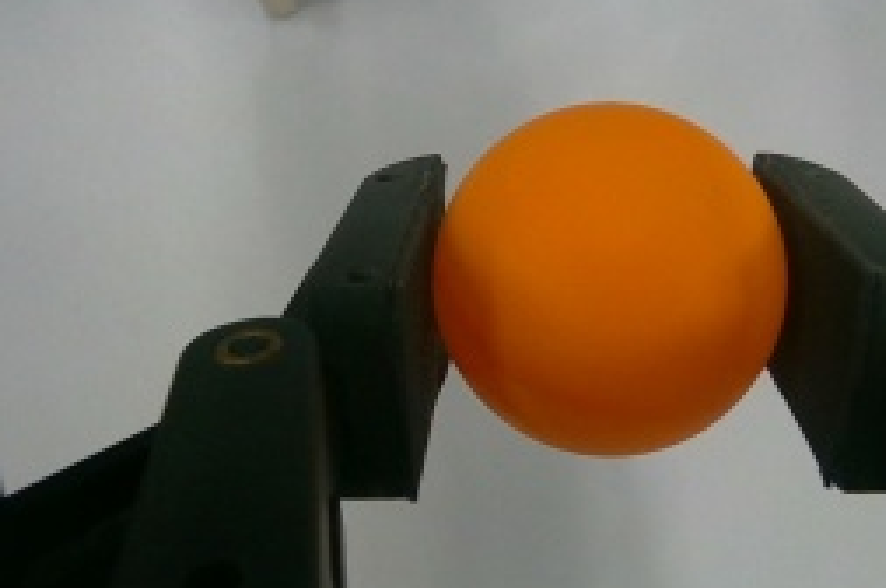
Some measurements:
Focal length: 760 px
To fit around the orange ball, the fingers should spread 4.2 centimetres.
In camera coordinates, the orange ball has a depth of 8.4 centimetres.
